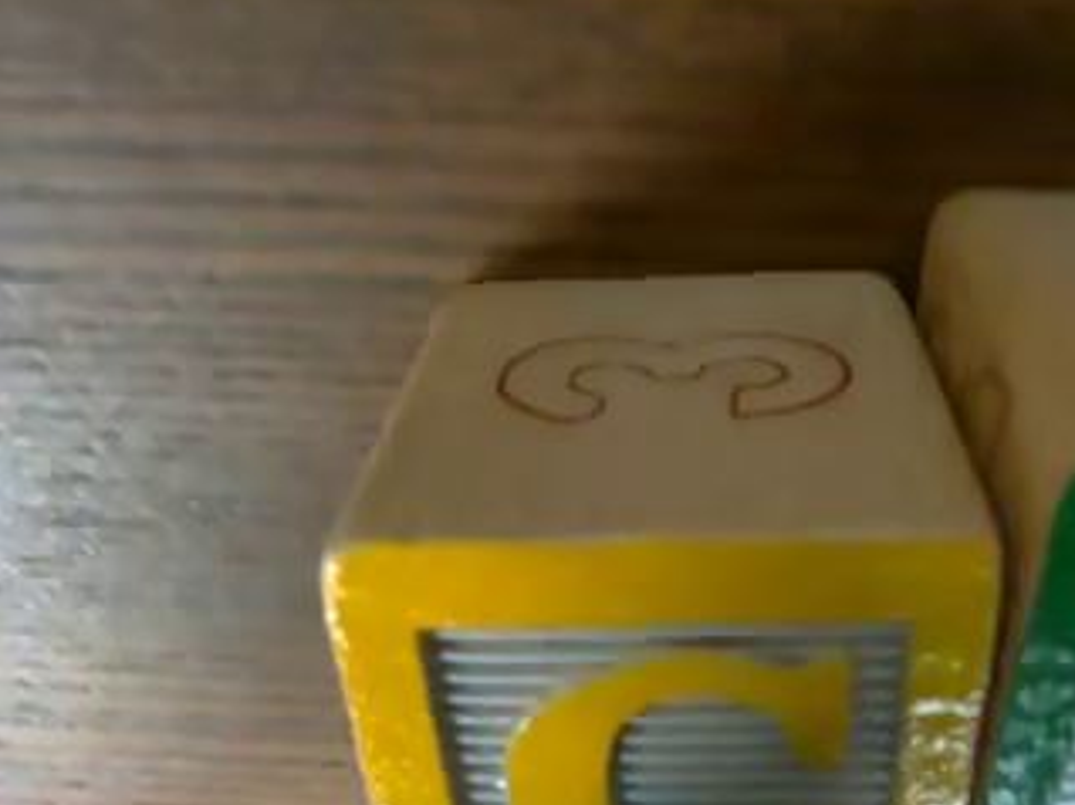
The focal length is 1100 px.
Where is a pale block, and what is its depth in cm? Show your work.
Pixel: (664, 559)
Edges: (332, 622), (992, 622)
Apparent span = 992 − 332 = 660 px
Physical span ≈ 2.8 cm
Distance from the camera = focal length × physical span / apparent span = 1100 × 2.8 / 660 = 4.7 cm
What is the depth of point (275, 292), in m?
0.073
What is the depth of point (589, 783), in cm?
5.1
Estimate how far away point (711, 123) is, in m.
0.066
